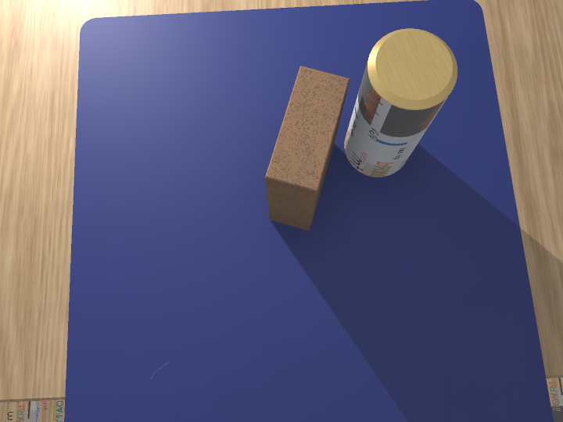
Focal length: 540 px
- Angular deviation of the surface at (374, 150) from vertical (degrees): 0
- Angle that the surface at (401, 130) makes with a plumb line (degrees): 0
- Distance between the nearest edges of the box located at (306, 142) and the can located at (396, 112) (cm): 0.8
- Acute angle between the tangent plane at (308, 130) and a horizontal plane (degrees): 0
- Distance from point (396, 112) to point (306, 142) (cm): 5.6
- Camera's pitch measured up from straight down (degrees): 14
